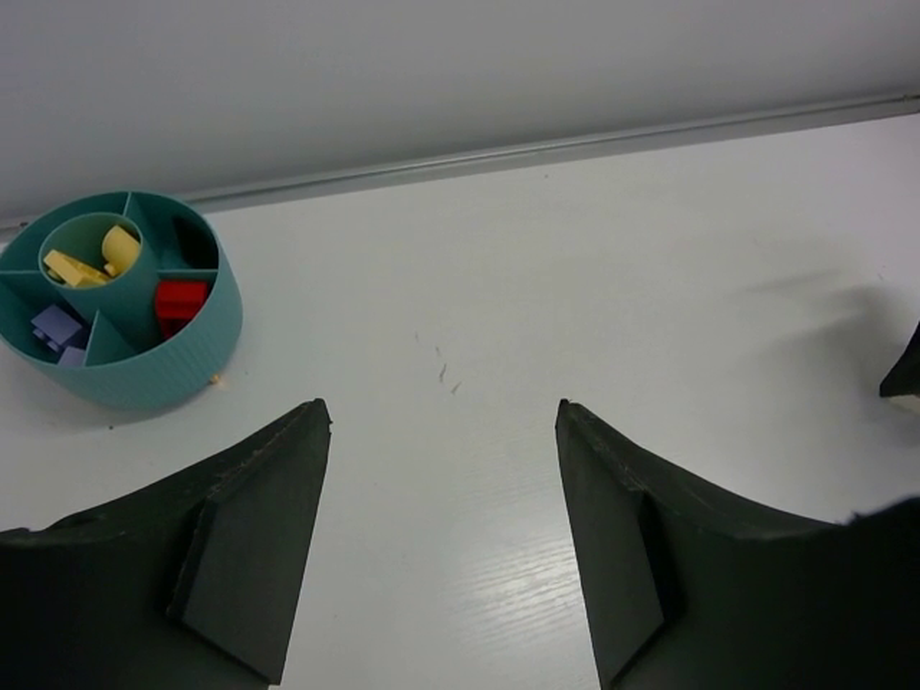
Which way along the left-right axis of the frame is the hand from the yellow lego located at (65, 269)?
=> right
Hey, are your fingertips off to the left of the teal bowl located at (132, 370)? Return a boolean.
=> false
